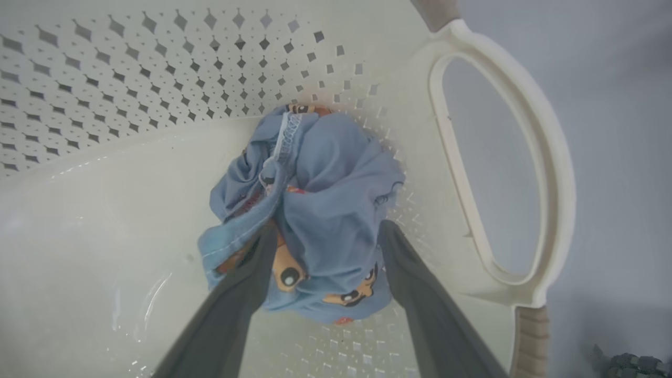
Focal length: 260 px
- the spot at column 134, row 140 or the spot at column 616, row 268 nearer camera: the spot at column 134, row 140
- the spot at column 317, row 253 or the spot at column 568, row 318 nearer camera: the spot at column 317, row 253
- the spot at column 97, row 134 or the spot at column 399, row 96 nearer camera: the spot at column 399, row 96
- the spot at column 360, row 158 distance from lens: 10.7 centimetres
- the spot at column 399, row 96 / the spot at column 360, row 158 distance: 3.0 centimetres
- d(the spot at column 134, row 140, the spot at column 616, row 268): 56.1 centimetres
